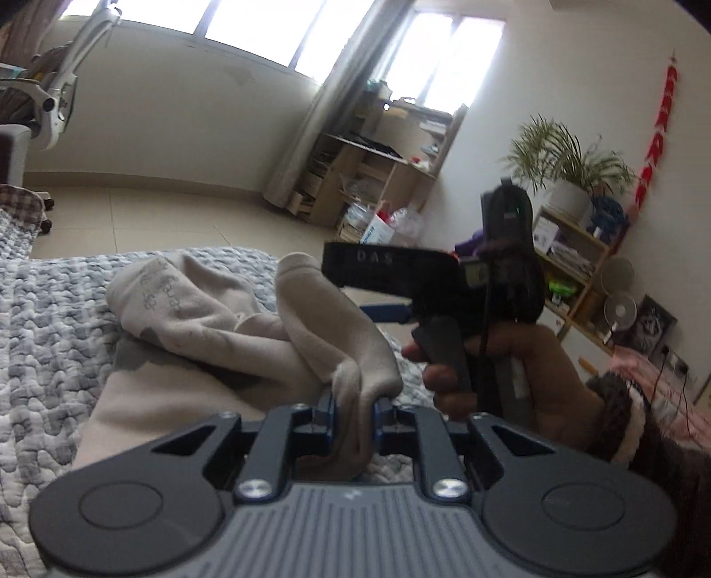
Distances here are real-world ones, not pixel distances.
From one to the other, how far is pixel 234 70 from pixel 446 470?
99.93 inches

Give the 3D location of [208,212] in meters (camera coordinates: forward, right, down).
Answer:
(1.891, -0.908, -0.635)

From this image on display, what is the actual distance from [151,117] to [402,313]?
2.284 m

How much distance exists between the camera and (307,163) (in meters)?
2.428

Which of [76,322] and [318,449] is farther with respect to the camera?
[76,322]

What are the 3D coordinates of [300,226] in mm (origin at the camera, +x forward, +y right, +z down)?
(2391, -383, -647)

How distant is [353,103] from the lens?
2.392 metres

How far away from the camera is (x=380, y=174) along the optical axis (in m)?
2.347

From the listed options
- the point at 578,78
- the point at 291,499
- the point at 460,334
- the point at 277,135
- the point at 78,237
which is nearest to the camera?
the point at 291,499

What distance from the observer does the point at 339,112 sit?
94.03 inches

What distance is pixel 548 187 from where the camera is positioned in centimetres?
141.4

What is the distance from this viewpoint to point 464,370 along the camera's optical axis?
208 mm

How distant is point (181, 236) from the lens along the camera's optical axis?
1.467m

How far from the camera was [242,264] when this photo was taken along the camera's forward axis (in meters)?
0.497

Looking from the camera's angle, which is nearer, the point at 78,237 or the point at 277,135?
the point at 78,237

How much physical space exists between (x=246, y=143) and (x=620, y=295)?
2585mm

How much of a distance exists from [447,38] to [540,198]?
1770 mm

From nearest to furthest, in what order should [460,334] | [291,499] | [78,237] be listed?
[291,499]
[460,334]
[78,237]

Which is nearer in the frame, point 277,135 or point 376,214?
point 376,214

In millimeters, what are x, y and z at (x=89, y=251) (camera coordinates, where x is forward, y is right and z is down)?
(1013, -1058, -248)

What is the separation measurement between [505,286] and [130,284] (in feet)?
0.975

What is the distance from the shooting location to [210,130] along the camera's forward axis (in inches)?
75.72

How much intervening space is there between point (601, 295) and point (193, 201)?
2518 millimetres
